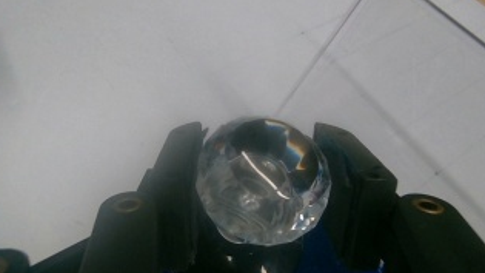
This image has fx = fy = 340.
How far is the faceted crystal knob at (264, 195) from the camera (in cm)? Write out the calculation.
Physical size: about 3.4 cm
Edges: (264, 119), (264, 244)
Size in pixels = 244 - 119 = 125 px
Distance from the camera = focal length * physical size / size in pixels = 340 * 3.4 / 125 = 9.2 cm
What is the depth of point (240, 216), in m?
0.088
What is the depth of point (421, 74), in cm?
22.1
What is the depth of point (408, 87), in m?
0.214
